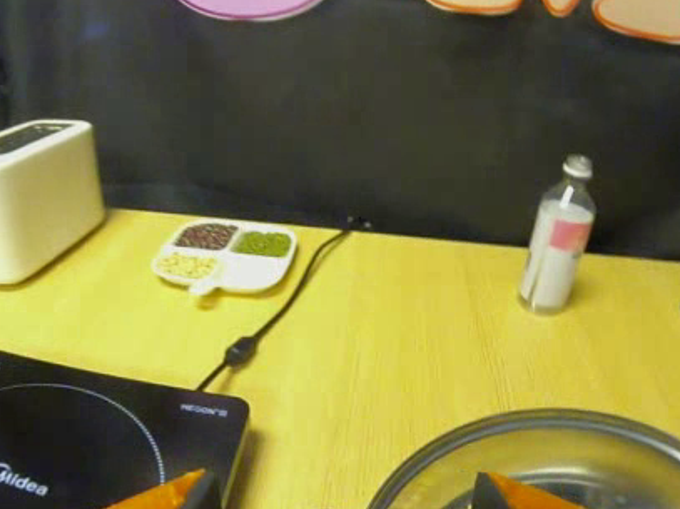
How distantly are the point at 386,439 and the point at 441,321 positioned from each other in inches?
7.14

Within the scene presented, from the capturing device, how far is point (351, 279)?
604mm

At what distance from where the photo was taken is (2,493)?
0.248 meters

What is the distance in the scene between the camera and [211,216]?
2.565ft

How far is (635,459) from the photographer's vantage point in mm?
298

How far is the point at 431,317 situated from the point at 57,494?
396mm

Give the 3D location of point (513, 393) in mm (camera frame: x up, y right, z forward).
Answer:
(-138, 153, 439)

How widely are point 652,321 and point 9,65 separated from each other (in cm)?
101.4

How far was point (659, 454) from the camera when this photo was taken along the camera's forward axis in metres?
0.289

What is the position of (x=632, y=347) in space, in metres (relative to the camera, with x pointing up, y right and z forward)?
(-0.110, 0.306, 0.493)

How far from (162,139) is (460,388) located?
22.26 inches

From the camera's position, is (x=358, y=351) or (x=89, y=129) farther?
(x=89, y=129)

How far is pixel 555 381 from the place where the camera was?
45.1cm

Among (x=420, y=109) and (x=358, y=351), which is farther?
(x=420, y=109)

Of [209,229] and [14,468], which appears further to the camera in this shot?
[209,229]

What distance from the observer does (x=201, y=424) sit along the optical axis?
1.093 ft

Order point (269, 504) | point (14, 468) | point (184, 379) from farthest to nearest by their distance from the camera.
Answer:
point (184, 379), point (269, 504), point (14, 468)

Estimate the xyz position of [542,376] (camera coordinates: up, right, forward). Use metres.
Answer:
(-0.127, 0.186, 0.457)

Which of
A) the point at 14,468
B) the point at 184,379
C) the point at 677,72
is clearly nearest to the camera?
the point at 14,468

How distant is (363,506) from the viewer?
1.083 feet

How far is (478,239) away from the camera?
0.712 metres

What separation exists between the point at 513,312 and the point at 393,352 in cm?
15.5

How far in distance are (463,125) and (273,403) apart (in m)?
0.441
